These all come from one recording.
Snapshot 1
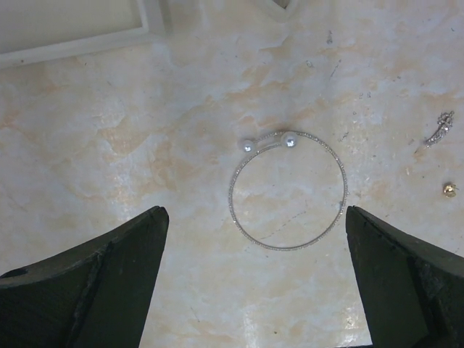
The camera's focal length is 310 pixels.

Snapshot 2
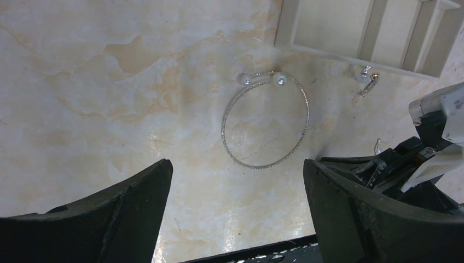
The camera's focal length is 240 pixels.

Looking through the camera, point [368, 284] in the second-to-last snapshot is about 11.6 cm away.
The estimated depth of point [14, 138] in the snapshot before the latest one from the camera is 27.4 cm.
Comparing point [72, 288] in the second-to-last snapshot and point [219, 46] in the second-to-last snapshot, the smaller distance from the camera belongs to point [72, 288] in the second-to-last snapshot.
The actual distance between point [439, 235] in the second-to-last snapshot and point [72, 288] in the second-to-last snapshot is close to 32.5 cm.
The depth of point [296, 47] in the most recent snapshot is 21.6 cm.
